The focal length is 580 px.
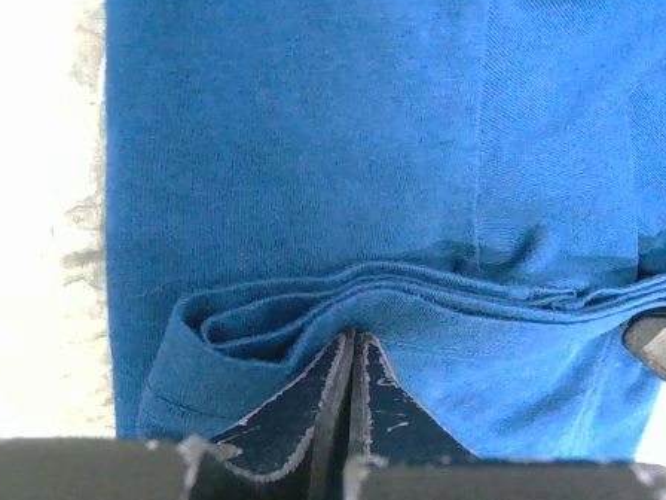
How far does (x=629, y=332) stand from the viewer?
19.1 centimetres

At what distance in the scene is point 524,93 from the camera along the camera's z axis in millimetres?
142

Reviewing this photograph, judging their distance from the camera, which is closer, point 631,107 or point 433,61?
point 433,61

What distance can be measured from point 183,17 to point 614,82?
0.117m

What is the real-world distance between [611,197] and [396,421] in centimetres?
12.2

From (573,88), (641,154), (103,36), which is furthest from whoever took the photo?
(641,154)

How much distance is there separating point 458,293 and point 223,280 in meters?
0.062

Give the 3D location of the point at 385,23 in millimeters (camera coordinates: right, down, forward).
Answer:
(11, -45, 117)

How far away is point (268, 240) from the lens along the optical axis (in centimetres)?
12.6

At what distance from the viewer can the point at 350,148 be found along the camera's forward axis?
12.6 centimetres

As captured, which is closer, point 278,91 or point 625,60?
point 278,91

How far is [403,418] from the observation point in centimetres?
8.8

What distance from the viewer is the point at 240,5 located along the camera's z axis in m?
0.104

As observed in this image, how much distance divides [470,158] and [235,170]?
0.194 feet

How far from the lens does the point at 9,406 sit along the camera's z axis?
119 millimetres

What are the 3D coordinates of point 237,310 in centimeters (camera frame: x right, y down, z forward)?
(-2.0, 1.3, 12.5)

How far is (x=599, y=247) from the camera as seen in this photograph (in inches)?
6.99

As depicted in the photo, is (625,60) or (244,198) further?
(625,60)

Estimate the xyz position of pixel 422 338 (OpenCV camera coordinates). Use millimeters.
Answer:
(25, 24, 156)

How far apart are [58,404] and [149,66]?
0.072 metres

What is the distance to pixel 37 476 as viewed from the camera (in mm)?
33

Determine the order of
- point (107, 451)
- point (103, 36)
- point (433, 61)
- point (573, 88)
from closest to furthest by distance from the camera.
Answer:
point (107, 451)
point (103, 36)
point (433, 61)
point (573, 88)

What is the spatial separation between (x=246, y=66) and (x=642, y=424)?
0.777ft
